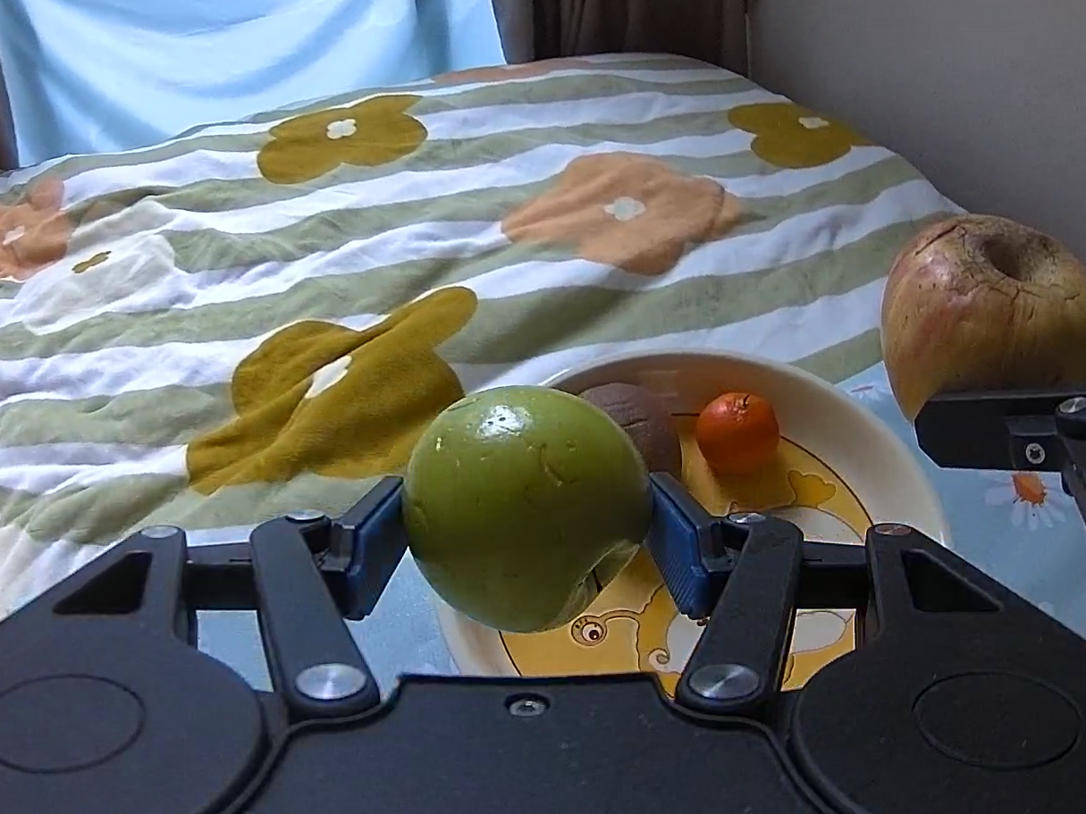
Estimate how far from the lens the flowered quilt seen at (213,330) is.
Roughly 67.4 centimeters.
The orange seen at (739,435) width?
Roughly 3.6 centimeters.
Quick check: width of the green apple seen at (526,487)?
Roughly 4.6 centimeters.
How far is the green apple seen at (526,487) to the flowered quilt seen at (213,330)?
Roughly 65.6 centimeters.
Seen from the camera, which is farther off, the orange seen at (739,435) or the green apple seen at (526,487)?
The orange.
